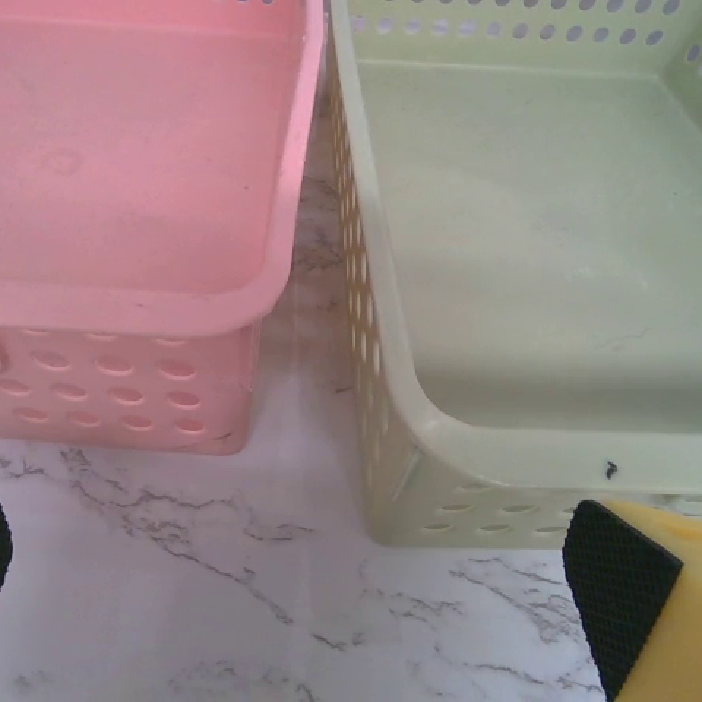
The TCP must translate sideways to align with the pale green basket at (544,154), by 0.12 m right.
The forward distance from the fingertips along the gripper's axis to the pink basket at (81,160) is 0.20 m.
In the plane at right angles to the fingers, the tool must move to align with the pink basket at (81,160) by 0.10 m left and 0.02 m up.
The pale green basket at (544,154) has a depth from the camera of 0.27 m.
On the wrist cam picture, the pale green basket at (544,154) is away from where the fingers aim, vertically, by 0.02 m up.
